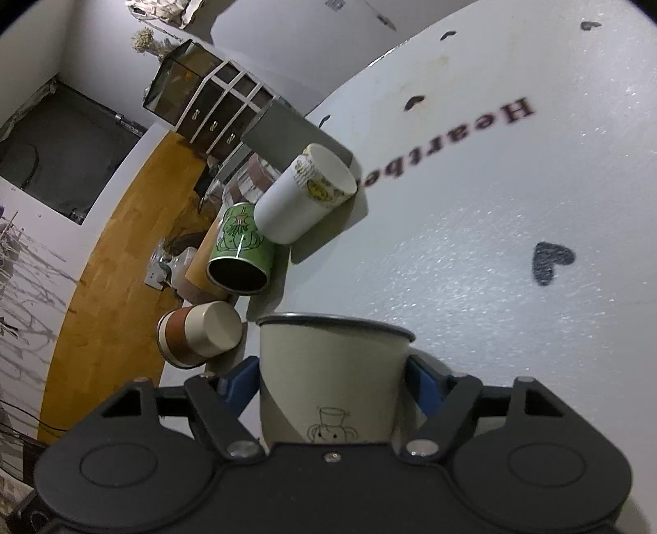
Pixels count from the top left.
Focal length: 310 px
- From the camera's point of view, which is nearer: the cup near (332, 369) or the tabletop near (492, 246)? Tell me briefly.
- The cup.
- Could you estimate how far the surface at (356, 33) is from the camera? Roughly is fine. Tell me briefly.
- Around 843 mm.
- Where along the depth axis is the surface at (252, 344), counting from the camera? Roughly is fine. Tell me briefly.
- I'd estimate 324 mm.
- Can you tell how far the surface at (137, 68) is from the camera? Roughly is fine. Tell me briefly.
- Its depth is about 945 mm.
- At what distance from the camera does the surface at (375, 233) appear? Roughly is fine. Tell me briefly.
- Looks like 249 mm.
- Quick one: depth of the surface at (192, 366)? Roughly is fine. Tell me briefly.
- Around 367 mm.
- What is the direct line distance between the tabletop near (492, 246) and the cup near (332, 369)? Roughly is fine. Tell me briefly.
- I'd say 120 mm.
- depth of the surface at (414, 138)
Roughly is fine. Tell me briefly.
- Depth: 266 mm.
